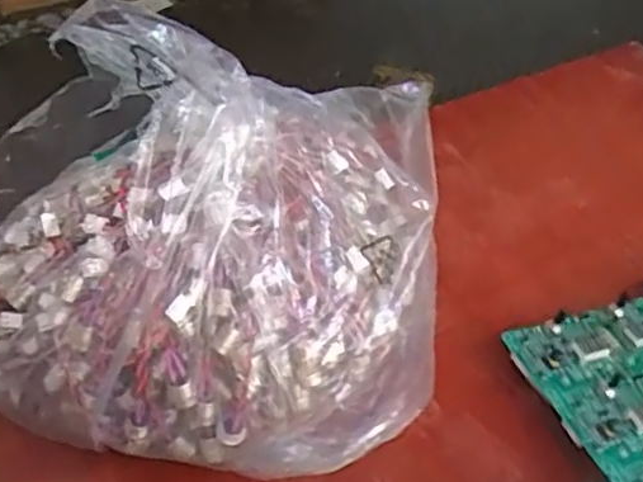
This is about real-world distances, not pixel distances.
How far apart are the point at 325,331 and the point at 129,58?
18.5 cm

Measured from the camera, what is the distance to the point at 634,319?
22.84 inches

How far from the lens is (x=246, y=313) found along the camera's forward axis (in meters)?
0.417

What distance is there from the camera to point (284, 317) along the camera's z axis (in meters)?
0.422

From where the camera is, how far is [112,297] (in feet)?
1.386

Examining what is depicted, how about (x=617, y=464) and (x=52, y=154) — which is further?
(x=52, y=154)

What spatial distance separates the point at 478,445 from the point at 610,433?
0.083 metres

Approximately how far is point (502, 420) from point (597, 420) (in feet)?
0.199

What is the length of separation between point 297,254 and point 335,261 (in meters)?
0.026

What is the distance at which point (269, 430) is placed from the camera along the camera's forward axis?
453 millimetres

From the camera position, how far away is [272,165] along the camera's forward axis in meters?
0.430

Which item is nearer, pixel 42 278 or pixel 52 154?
pixel 42 278

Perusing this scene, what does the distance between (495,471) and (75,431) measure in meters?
0.273

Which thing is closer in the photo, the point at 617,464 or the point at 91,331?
the point at 91,331

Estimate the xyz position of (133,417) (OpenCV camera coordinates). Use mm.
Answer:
(-109, 102, 442)

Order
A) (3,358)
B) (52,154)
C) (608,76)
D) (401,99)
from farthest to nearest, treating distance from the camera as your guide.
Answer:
(608,76) > (401,99) > (52,154) > (3,358)

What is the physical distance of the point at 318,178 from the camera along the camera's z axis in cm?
46.1

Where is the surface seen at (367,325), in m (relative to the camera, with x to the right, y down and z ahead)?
(0.026, 0.049, 0.453)

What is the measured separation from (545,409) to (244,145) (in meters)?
0.284

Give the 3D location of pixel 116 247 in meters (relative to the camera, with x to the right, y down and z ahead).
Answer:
(-0.112, 0.004, 0.414)

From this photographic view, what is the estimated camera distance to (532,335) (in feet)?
1.824

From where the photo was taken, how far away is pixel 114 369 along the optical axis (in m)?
0.430

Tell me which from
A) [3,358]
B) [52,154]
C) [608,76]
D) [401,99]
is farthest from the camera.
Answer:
[608,76]
